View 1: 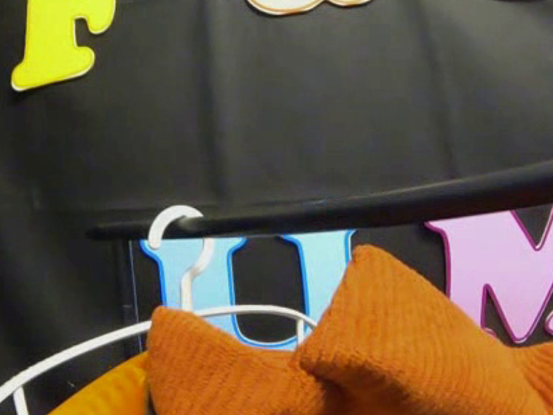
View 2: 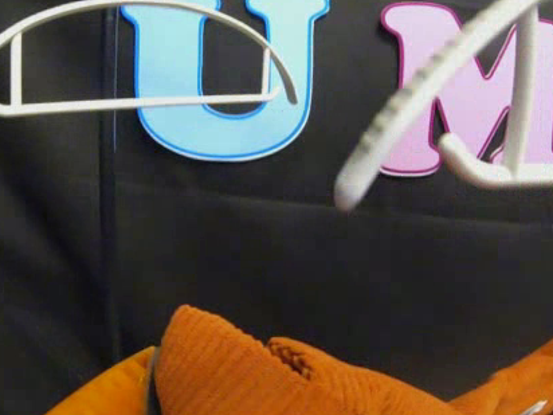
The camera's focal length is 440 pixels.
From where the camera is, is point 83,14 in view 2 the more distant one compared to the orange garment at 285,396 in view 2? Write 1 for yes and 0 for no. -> 1
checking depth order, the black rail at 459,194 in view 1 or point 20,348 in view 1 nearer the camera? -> The black rail at 459,194 in view 1
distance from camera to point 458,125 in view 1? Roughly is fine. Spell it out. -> Fifty-eight centimetres
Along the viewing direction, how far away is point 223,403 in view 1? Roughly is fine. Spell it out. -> Ten centimetres
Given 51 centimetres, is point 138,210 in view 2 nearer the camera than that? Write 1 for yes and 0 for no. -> 0
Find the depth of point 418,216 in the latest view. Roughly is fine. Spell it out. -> Sixty-five centimetres
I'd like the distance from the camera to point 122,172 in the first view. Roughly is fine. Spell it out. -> Sixty-five centimetres
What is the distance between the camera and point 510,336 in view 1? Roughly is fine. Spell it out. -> Fifty-two centimetres
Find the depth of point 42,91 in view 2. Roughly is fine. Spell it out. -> Sixty-five centimetres
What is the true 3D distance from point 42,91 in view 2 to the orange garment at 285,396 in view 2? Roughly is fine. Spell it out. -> Seventy-four centimetres
